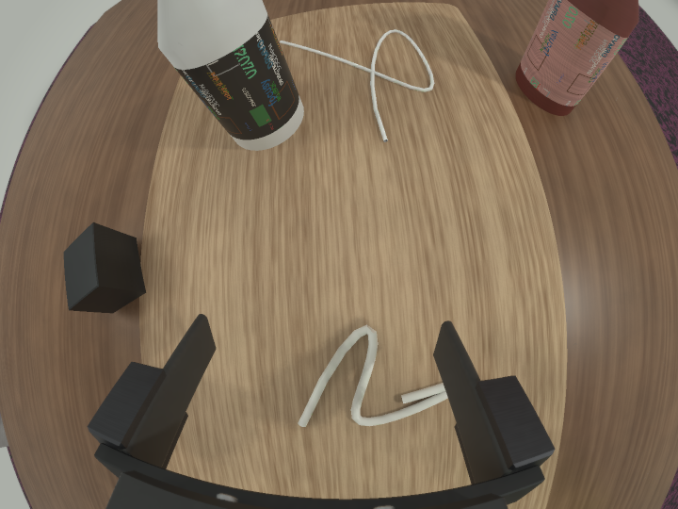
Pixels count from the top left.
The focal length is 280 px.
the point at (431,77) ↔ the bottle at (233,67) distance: 0.150 m
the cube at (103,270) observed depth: 0.142 m
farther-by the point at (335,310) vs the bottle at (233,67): 0.049 m
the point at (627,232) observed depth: 0.142 m
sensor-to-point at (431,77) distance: 0.181 m
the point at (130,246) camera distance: 0.180 m
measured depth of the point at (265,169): 0.186 m
